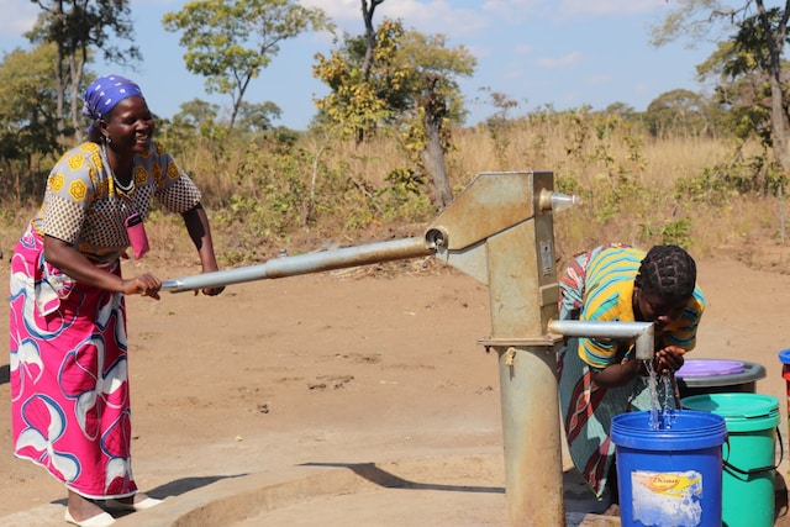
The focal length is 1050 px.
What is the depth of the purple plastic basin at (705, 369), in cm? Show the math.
Edge pixels: (675, 372), (744, 367)
Actual size ≈ 25.4 cm
Apparent size = √((744 − 675)² + (372 − 367)²) = 69 px
Distance from the camera = focal length × actual size ÷ apparent size = 1050 × 25.4 ÷ 69 = 386.5 cm
